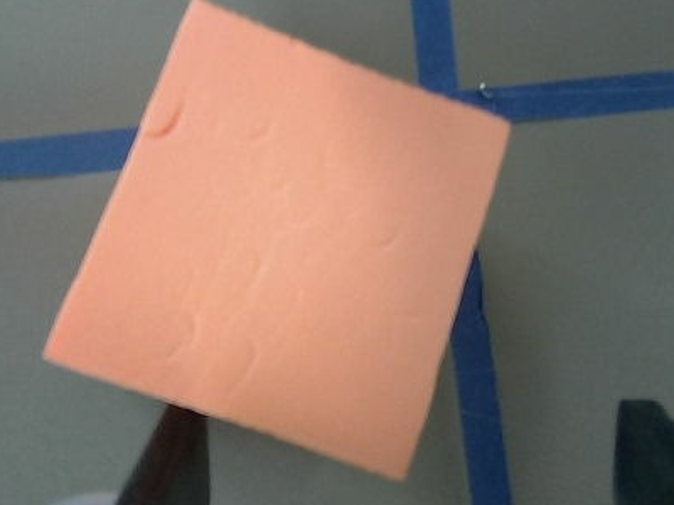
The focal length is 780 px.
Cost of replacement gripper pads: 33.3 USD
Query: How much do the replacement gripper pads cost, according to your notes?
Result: 33.3 USD
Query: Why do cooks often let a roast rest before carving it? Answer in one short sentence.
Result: Resting helps the meat keep its juices when it is cut.
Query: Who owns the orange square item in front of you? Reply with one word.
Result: Unknown
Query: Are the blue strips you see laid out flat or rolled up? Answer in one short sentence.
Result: The blue strips are laid out flat on the grey surface.
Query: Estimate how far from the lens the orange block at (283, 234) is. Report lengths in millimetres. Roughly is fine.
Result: 134 mm
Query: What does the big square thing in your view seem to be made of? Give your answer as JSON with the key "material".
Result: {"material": "foam"}
